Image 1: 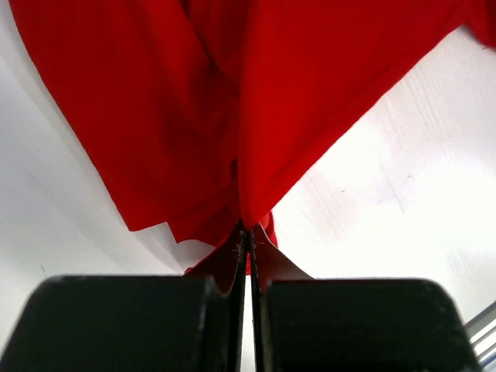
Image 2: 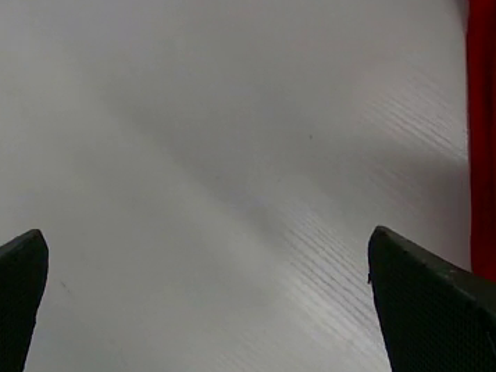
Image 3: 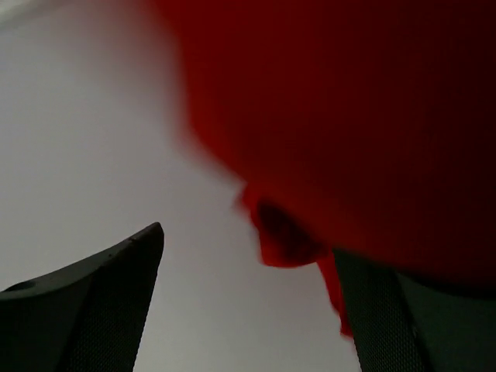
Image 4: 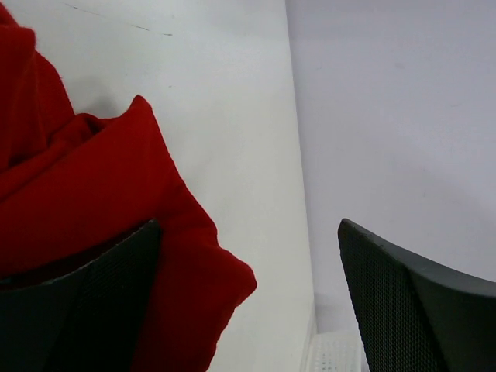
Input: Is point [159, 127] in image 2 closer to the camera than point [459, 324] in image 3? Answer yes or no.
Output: no
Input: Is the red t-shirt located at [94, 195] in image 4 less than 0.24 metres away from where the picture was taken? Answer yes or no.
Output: yes
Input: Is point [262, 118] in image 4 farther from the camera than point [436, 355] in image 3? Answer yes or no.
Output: yes
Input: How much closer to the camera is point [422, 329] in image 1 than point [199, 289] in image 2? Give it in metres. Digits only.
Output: 0.333
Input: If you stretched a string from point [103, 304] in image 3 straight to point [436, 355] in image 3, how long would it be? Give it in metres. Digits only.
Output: 0.088
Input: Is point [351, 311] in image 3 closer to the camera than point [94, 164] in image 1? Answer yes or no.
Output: yes
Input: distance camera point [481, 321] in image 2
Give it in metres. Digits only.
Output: 0.092
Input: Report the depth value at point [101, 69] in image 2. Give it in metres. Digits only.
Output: 0.374
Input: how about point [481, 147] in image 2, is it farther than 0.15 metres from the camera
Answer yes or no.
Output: yes
